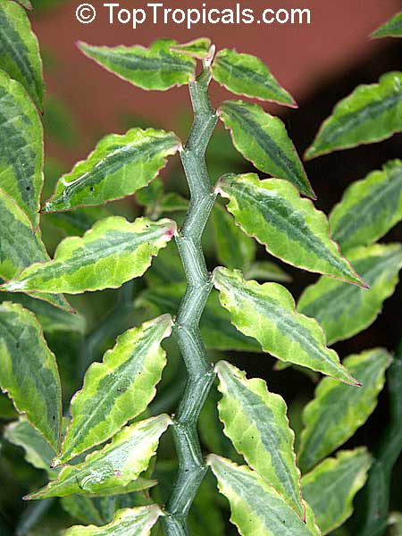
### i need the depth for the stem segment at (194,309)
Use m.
about 0.361m

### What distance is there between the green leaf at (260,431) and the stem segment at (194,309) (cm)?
about 4.3cm

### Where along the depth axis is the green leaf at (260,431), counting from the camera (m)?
about 0.353m

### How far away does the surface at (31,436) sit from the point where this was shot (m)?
about 0.439m

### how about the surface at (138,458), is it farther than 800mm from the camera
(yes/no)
no

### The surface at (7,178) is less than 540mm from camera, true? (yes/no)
yes

